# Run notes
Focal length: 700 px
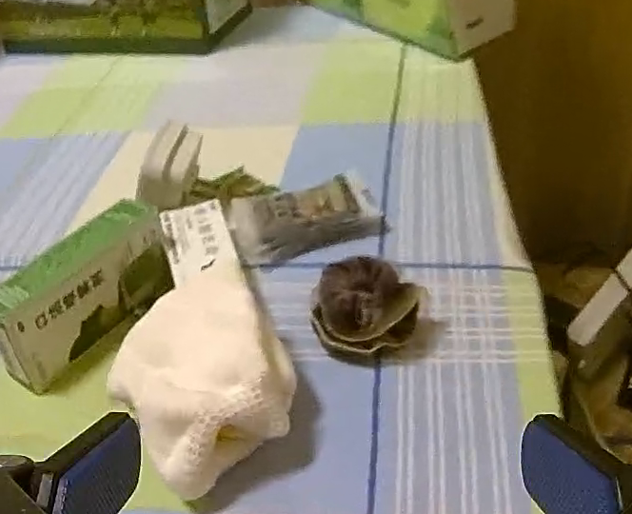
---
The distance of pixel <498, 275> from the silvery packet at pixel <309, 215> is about 0.120 m.
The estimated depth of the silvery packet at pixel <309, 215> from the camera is 0.440 m.
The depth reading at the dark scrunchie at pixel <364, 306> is 0.361 m.
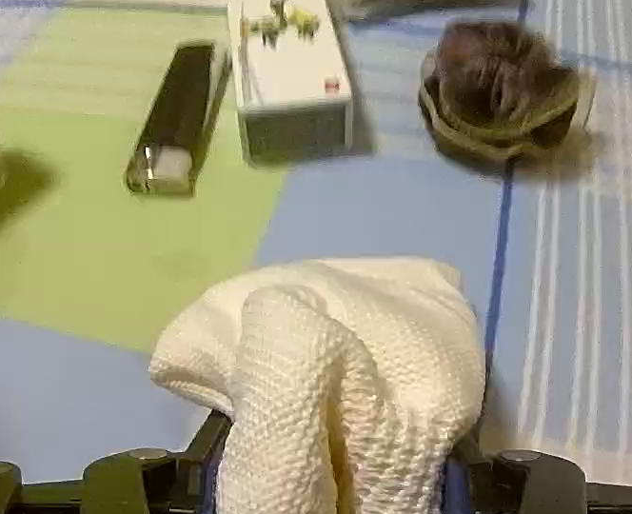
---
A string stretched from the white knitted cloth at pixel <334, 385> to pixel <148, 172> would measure 0.154 m.
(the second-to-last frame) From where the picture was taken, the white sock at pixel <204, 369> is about 0.313 m away.
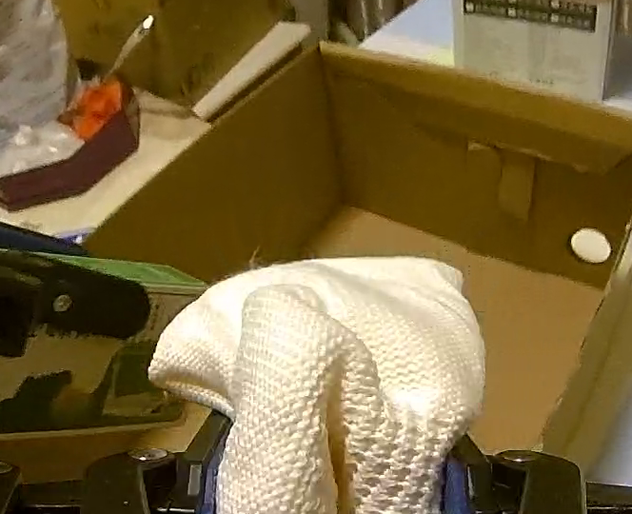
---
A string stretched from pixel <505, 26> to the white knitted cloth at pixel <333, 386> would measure 0.502 m.
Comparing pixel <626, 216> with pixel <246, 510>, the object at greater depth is pixel <626, 216>.
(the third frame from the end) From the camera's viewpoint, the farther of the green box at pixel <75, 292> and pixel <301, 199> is pixel <301, 199>.
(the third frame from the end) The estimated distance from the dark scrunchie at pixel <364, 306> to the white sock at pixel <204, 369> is 0.092 m.
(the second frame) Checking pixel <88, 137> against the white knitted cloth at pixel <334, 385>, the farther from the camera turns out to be pixel <88, 137>.
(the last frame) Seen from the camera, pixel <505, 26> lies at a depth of 0.540 m.
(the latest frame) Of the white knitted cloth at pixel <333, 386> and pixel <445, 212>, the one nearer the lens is the white knitted cloth at pixel <333, 386>.
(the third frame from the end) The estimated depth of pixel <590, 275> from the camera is 0.865 m.
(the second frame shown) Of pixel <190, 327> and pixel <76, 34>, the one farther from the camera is pixel <76, 34>.
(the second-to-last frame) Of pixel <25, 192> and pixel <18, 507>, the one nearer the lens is pixel <18, 507>.
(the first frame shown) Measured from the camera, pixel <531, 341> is 0.375 m away.
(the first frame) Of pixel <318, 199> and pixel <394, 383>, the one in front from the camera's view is pixel <394, 383>.
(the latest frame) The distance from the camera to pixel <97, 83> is 1.167 m.
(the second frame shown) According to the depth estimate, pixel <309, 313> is 0.115 m from the camera.
